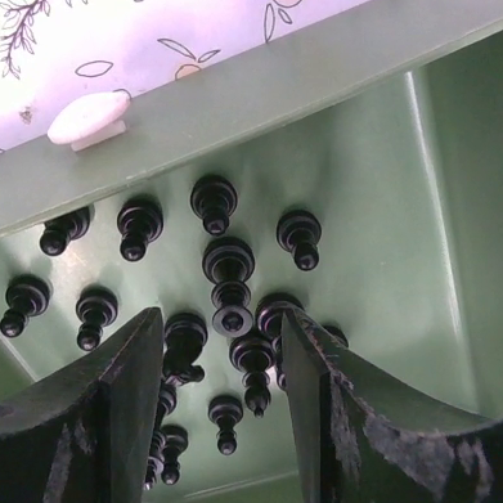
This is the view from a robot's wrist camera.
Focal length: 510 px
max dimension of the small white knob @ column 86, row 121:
2 centimetres.
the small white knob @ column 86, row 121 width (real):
1 centimetre.
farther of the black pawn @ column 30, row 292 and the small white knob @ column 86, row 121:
The black pawn.
